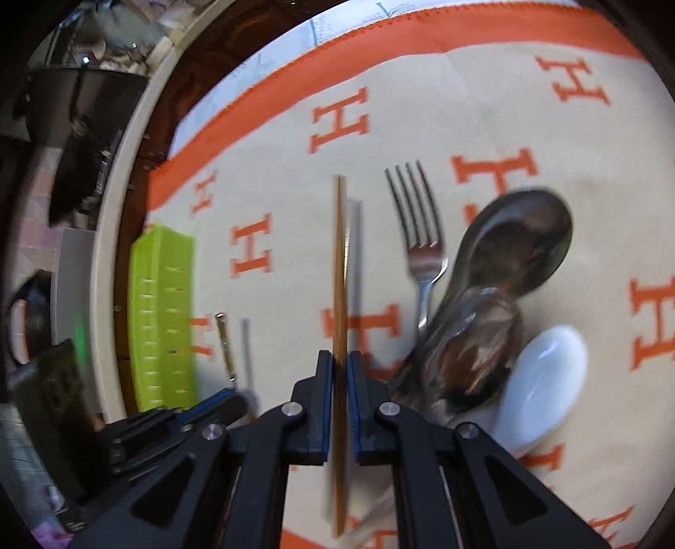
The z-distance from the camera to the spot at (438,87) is 11.5 centimetres.
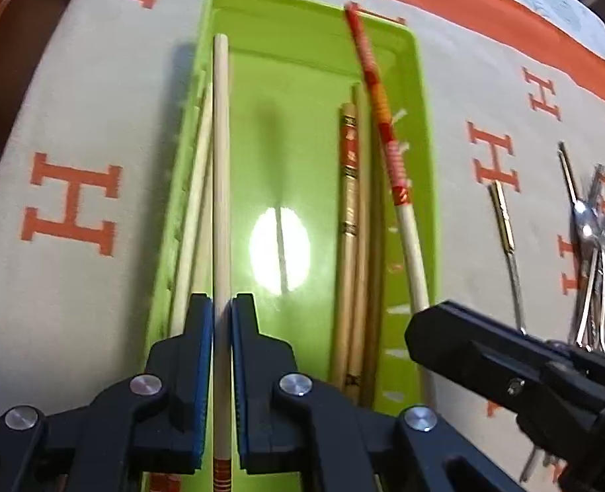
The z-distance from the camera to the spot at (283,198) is 20.6 centimetres.
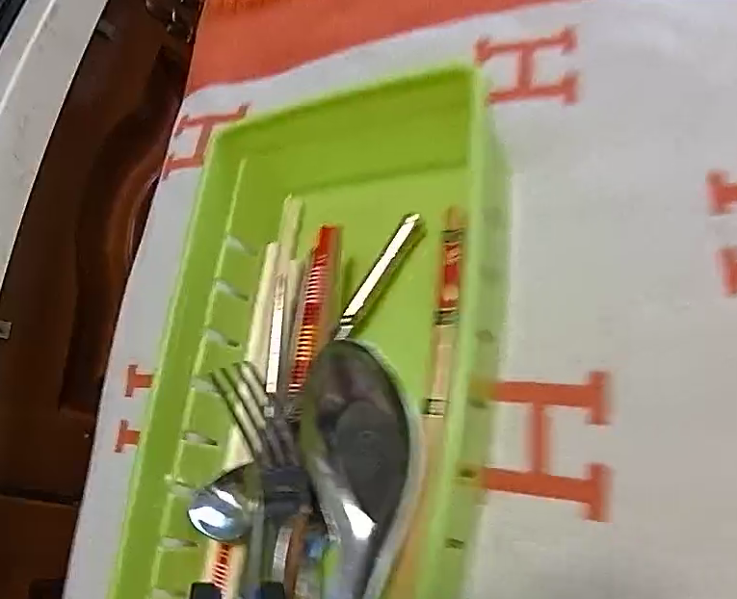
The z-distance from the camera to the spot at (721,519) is 14.0 centimetres.
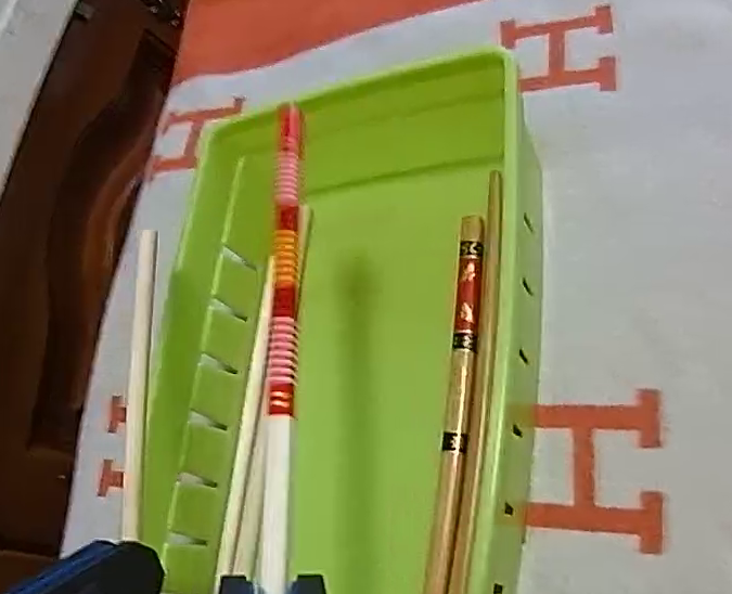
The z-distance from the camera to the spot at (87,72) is 38.1 centimetres.
